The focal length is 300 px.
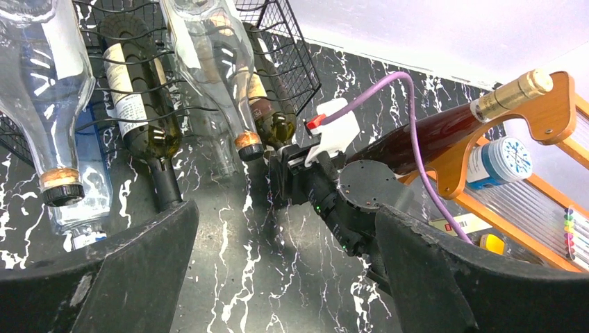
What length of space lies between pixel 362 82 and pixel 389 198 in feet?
1.490

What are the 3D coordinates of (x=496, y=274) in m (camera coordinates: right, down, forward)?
(0.043, 0.022, 0.061)

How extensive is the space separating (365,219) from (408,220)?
18.0cm

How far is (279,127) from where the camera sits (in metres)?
0.469

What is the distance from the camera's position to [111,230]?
0.399m

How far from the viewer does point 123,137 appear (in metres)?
0.385

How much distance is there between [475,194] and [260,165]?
13.59 inches

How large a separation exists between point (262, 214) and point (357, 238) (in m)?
0.200

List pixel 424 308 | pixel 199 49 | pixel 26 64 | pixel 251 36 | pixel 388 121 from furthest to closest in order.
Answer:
pixel 388 121, pixel 251 36, pixel 199 49, pixel 26 64, pixel 424 308

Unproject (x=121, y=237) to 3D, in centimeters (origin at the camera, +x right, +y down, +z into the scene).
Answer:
(-5.3, 2.2, 9.5)

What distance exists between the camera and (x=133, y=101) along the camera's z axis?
0.379 metres

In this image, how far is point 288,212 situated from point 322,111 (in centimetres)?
22.6

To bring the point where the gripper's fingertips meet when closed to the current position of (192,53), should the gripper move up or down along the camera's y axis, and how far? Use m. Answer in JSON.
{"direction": "up", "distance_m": 0.152}

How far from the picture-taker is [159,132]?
39.3 centimetres

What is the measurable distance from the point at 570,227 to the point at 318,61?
21.62 inches

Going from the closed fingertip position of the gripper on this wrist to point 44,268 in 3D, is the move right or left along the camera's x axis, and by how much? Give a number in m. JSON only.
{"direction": "left", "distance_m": 0.051}

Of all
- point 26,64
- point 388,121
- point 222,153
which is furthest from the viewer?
point 388,121

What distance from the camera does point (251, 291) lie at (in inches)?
17.41

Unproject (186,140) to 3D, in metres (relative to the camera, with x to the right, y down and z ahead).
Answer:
(-0.163, -0.046, 0.476)

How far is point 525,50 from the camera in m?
0.745

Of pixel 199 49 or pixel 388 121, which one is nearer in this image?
pixel 199 49

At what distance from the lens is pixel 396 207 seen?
0.269 meters

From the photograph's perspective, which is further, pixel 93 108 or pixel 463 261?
pixel 93 108

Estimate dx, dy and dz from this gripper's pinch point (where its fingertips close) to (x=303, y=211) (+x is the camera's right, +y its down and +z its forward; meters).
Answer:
(0.026, 0.055, 0.364)

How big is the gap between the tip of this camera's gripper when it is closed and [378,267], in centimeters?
21.6

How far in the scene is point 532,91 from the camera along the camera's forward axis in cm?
30.4
